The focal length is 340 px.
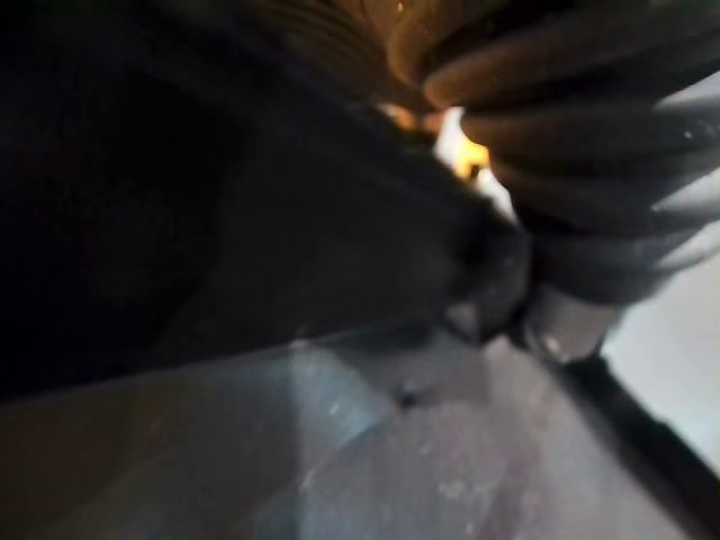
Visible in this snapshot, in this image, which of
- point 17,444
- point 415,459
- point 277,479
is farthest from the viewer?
point 415,459

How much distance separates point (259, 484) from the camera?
0.064 metres

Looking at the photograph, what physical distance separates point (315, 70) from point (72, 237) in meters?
0.050

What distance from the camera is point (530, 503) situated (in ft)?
0.385

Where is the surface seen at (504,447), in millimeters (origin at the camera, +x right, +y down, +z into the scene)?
(46, 57, 116)

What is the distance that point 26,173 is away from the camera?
0.048 m

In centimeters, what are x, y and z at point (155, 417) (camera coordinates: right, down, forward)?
(-3.8, 2.4, 6.0)

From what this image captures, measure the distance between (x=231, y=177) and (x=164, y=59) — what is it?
0.064ft

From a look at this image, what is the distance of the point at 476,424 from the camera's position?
0.112m

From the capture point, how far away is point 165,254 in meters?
0.062

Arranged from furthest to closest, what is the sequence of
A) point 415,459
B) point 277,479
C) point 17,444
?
point 415,459 > point 277,479 > point 17,444

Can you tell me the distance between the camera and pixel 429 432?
9.8cm

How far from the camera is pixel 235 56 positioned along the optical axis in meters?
0.057

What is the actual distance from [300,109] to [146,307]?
0.046 meters

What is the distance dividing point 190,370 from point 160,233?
0.027 meters

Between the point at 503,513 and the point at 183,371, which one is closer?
the point at 183,371

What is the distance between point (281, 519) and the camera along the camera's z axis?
0.226ft

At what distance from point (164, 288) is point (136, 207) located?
1.5 cm

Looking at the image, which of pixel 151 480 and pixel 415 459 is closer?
pixel 151 480

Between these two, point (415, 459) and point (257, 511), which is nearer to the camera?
point (257, 511)

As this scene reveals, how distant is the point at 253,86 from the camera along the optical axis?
60 mm

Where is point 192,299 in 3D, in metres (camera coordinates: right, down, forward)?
(-0.034, 0.004, 0.066)
